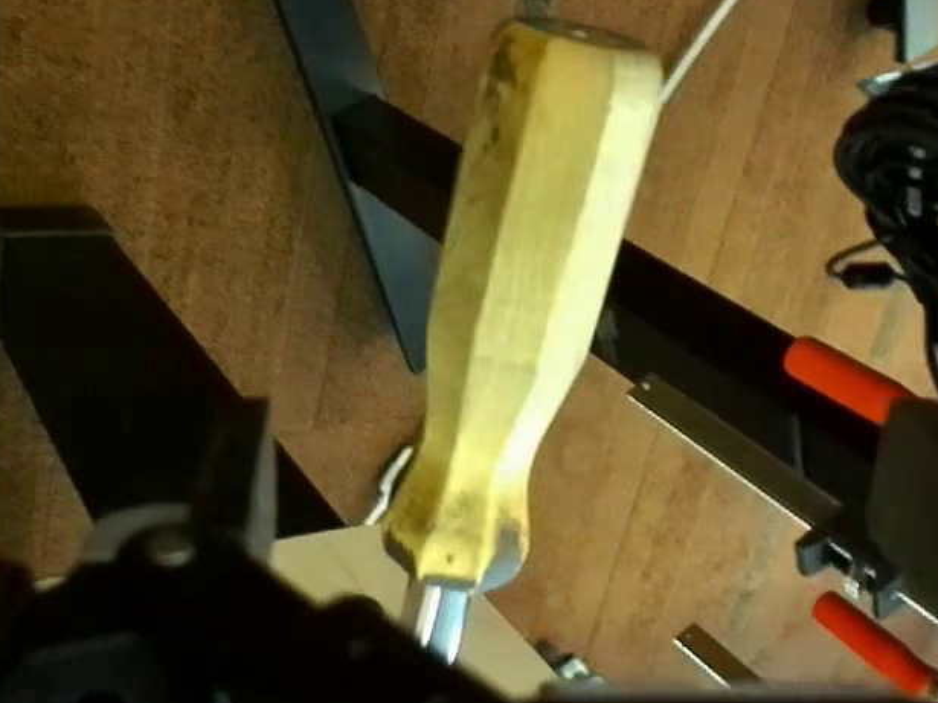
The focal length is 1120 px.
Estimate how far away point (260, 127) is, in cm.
113.8
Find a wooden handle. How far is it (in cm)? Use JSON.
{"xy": [566, 107], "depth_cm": 20.4}
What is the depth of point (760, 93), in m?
1.47
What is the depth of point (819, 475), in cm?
61.9
